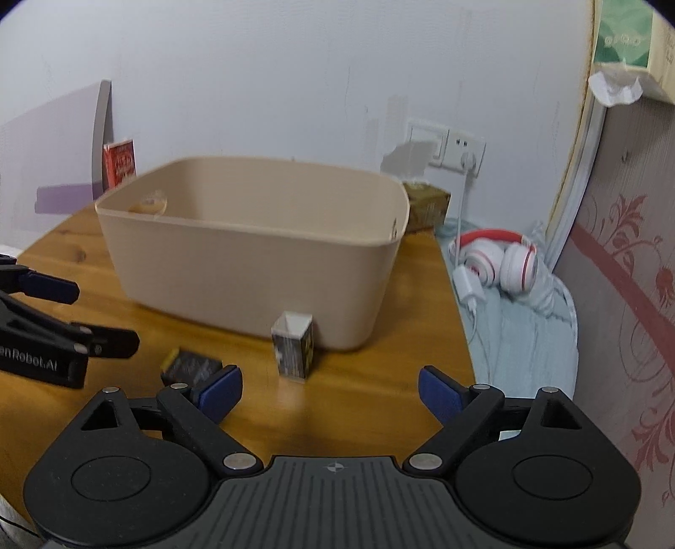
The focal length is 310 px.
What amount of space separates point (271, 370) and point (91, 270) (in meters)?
0.31

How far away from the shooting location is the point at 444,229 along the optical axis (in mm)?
648

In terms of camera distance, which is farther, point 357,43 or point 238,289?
point 357,43

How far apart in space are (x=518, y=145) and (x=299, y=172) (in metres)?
0.52

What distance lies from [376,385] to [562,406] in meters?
0.20

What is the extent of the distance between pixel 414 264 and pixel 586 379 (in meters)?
0.43

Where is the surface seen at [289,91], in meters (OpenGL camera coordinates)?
(-0.094, 0.439, -0.566)

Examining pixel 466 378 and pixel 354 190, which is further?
pixel 354 190

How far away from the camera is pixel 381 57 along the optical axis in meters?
0.50

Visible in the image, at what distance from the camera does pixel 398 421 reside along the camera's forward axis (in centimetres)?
23.6

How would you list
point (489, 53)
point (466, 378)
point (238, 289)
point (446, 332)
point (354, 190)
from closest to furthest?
point (238, 289) → point (466, 378) → point (446, 332) → point (354, 190) → point (489, 53)

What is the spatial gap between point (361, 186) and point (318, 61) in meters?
0.39

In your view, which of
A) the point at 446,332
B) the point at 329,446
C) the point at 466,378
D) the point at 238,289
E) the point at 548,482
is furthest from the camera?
the point at 446,332

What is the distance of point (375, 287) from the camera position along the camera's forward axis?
23.7 cm

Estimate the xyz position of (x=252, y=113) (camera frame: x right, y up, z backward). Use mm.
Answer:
(-182, 411, -604)

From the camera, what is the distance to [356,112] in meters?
0.58

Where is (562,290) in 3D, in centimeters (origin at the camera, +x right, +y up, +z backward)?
(46.6, 1.4, -51.9)

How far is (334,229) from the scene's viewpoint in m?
0.41

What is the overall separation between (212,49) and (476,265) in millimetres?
726

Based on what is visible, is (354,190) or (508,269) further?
(508,269)

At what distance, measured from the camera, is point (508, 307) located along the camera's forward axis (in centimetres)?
49.5

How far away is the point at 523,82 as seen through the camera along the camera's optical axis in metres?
0.46

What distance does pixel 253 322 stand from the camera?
0.875ft
